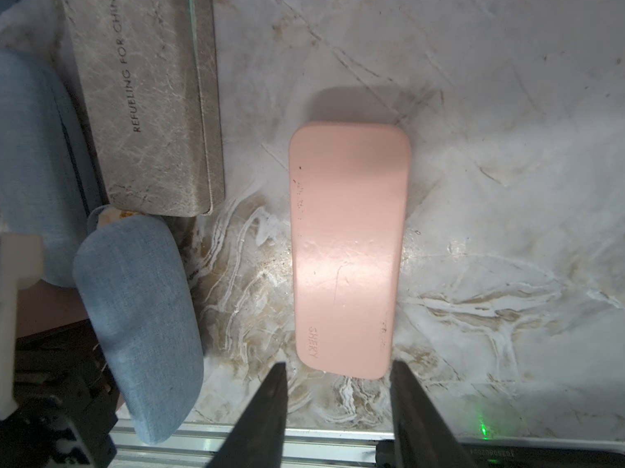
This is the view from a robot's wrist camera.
the pink case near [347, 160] fingertip range ... 10cm.
